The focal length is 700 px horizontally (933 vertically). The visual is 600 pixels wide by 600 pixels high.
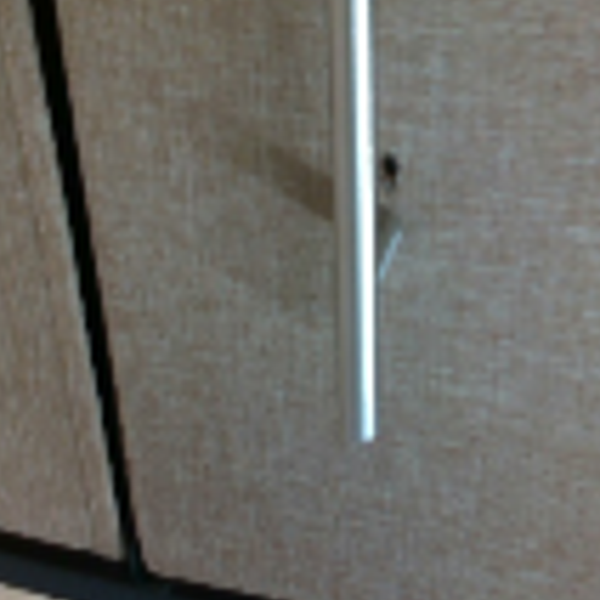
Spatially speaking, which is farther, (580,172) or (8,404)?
(8,404)

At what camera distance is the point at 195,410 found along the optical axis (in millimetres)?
254

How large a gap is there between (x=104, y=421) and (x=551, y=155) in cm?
17.6

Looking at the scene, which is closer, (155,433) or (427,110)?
(427,110)

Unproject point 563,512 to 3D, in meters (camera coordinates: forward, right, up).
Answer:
(0.218, 0.082, -0.050)

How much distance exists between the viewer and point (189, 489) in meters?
0.267

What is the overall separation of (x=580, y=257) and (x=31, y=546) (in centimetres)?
23.8

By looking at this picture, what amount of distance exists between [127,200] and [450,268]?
0.107 metres

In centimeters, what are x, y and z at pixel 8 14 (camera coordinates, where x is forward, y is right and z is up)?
(22.6, -9.2, 6.8)

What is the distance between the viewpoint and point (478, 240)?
197 mm

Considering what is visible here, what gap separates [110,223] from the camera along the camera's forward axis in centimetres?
23.8

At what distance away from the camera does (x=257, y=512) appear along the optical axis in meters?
0.260

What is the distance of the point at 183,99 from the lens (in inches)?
8.46

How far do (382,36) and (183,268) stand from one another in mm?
90

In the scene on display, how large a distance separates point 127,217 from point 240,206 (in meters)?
0.042

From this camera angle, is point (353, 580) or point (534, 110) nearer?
point (534, 110)

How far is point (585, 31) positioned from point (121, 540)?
21.9cm

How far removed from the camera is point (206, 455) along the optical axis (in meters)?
0.259

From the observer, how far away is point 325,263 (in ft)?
0.705

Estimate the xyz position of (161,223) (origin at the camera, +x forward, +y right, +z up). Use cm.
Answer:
(23.2, -4.6, 1.9)

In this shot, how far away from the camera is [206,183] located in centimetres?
22.2
